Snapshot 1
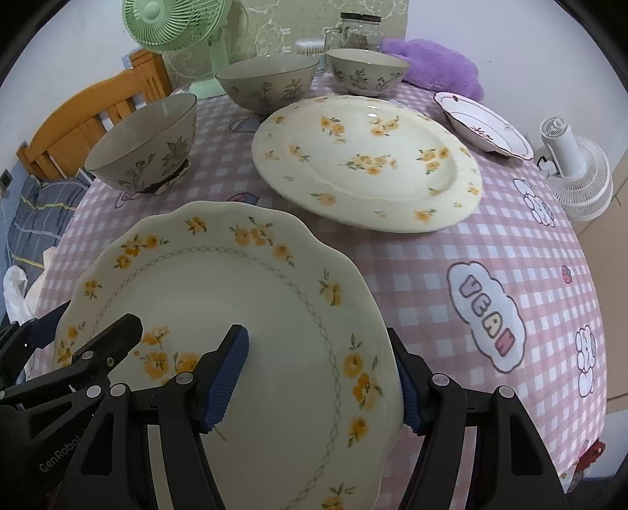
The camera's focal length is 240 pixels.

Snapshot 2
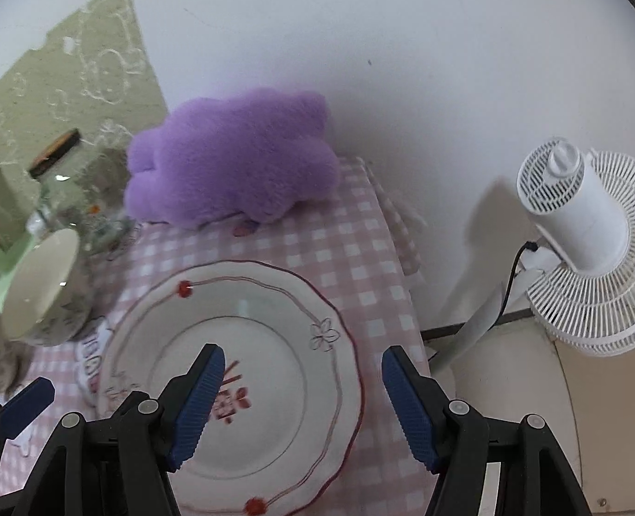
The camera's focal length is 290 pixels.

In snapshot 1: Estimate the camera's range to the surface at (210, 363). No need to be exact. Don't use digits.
Eighty-three millimetres.
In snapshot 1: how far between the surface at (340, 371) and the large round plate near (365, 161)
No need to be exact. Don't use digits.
One hundred eighty-seven millimetres.
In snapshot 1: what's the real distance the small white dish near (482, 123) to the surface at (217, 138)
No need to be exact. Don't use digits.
Four hundred fourteen millimetres.
